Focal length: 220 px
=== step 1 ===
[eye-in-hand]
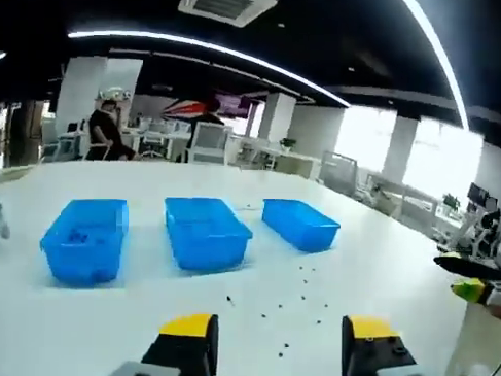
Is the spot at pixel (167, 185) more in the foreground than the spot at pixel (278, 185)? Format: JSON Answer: {"answer": true}
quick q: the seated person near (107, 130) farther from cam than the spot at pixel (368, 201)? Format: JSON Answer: {"answer": false}
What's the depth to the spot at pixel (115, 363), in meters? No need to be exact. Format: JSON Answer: {"answer_m": 0.12}
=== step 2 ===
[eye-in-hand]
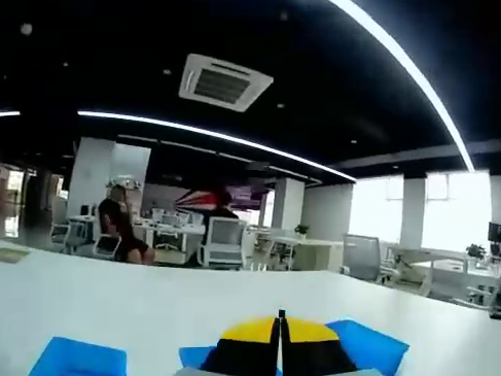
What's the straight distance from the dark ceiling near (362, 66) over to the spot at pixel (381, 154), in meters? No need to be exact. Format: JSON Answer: {"answer_m": 2.37}
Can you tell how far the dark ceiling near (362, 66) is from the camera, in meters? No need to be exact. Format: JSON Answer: {"answer_m": 1.75}
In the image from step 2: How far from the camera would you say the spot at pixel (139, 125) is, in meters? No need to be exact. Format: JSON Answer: {"answer_m": 3.49}
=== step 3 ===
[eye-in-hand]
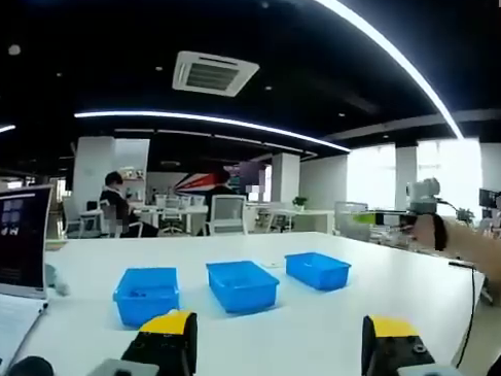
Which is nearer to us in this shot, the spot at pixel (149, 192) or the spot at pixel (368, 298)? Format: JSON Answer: {"answer": "spot at pixel (368, 298)"}
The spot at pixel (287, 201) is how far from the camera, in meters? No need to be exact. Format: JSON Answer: {"answer_m": 5.25}
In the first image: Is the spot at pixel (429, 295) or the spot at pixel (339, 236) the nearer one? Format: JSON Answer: {"answer": "spot at pixel (429, 295)"}
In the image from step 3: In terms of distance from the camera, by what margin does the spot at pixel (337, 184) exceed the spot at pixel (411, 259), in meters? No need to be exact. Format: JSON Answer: {"answer_m": 4.25}
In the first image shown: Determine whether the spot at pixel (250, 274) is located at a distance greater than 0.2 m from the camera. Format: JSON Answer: {"answer": true}
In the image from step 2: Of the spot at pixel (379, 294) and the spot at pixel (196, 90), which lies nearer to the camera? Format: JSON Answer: {"answer": "spot at pixel (379, 294)"}
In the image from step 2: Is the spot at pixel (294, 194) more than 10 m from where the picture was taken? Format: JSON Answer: {"answer": false}
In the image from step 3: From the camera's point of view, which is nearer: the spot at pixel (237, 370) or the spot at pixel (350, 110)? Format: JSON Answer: {"answer": "spot at pixel (237, 370)"}
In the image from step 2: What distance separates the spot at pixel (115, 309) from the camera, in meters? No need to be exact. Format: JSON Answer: {"answer_m": 0.37}
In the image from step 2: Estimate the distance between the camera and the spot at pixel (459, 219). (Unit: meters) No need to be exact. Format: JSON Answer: {"answer_m": 2.69}
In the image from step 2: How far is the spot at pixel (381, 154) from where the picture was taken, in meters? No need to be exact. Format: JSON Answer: {"answer_m": 3.59}
